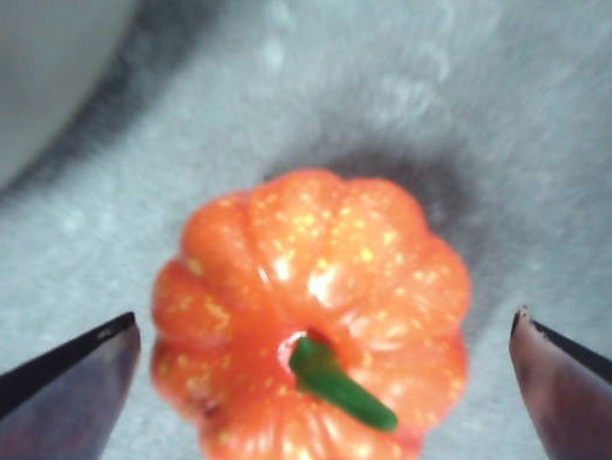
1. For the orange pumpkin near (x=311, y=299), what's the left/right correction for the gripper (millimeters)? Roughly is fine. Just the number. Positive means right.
-3
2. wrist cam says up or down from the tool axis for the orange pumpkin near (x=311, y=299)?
up
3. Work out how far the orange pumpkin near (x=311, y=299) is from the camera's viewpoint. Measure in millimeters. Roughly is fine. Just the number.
116
